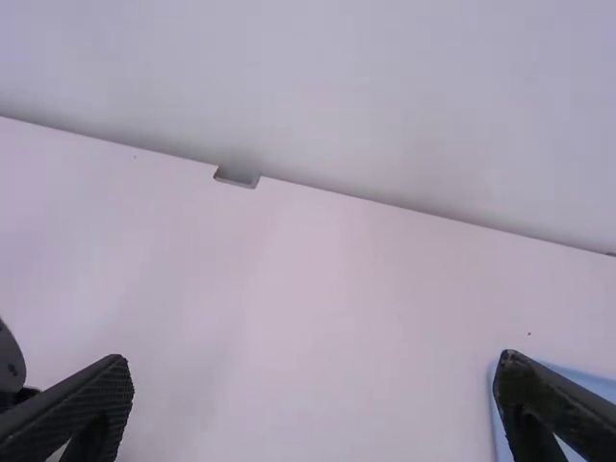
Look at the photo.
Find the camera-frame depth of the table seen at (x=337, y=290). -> I'd estimate 45.3 centimetres.
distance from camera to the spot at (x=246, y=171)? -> I'd say 58.7 centimetres.
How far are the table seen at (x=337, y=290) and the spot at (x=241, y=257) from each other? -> About 12.5 centimetres.
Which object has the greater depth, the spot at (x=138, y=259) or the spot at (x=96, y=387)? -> The spot at (x=138, y=259) is farther.
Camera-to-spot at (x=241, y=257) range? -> Somewhere near 46.7 centimetres.
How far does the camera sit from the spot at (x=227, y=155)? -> The spot at (x=227, y=155) sits about 58.1 centimetres away.
